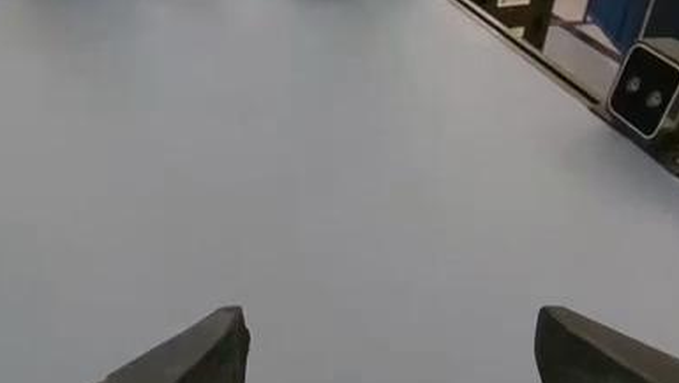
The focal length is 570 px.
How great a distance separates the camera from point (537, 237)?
0.931 ft

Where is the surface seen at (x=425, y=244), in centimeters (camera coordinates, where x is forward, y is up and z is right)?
(27.6, -2.6, 4.2)

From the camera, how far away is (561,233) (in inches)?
11.23

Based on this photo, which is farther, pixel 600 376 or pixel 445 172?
pixel 445 172

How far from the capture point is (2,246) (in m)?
0.267

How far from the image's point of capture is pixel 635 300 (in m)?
0.248

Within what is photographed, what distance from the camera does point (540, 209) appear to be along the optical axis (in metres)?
0.301

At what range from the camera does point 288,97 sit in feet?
1.302

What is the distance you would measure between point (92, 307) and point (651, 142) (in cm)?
31.2

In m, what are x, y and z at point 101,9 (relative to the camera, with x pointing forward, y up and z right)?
(0.536, 0.166, -0.219)

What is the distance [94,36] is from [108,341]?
0.340 m

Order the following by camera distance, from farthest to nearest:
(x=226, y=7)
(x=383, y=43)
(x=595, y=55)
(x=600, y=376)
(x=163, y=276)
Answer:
1. (x=595, y=55)
2. (x=226, y=7)
3. (x=383, y=43)
4. (x=163, y=276)
5. (x=600, y=376)

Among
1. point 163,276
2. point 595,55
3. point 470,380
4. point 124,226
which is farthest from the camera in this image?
point 595,55

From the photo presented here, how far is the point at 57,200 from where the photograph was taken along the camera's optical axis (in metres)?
0.299

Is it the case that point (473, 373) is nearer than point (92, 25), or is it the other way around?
point (473, 373)

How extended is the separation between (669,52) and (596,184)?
8.3cm

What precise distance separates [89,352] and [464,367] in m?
0.146

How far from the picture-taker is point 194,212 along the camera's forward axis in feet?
0.962

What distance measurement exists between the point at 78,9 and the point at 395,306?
0.447 meters

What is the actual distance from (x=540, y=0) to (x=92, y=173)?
2.084 feet

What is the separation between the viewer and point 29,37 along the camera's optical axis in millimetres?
480

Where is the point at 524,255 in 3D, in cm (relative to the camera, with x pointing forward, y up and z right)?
(27.2, -3.1, 8.9)

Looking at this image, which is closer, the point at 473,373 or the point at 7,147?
the point at 473,373
